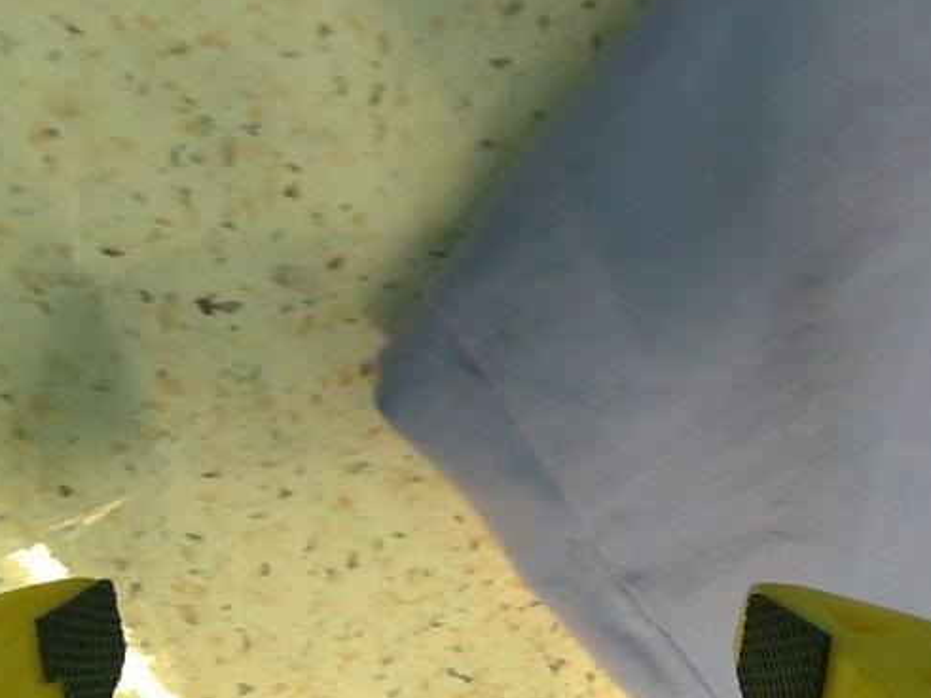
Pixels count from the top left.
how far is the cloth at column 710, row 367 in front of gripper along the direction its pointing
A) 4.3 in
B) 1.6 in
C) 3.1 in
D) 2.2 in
D
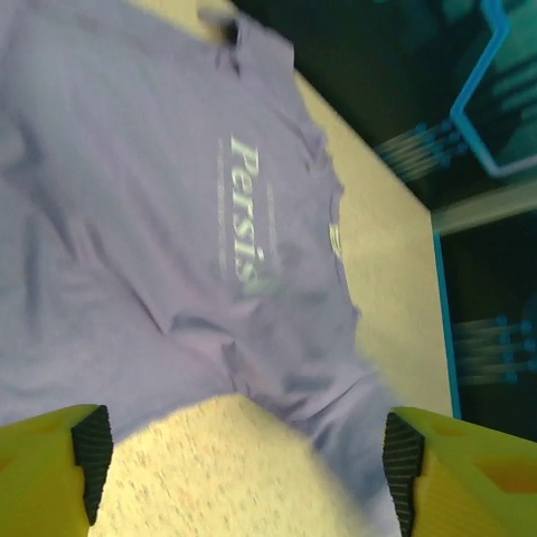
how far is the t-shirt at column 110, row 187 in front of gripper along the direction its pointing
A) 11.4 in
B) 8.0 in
A
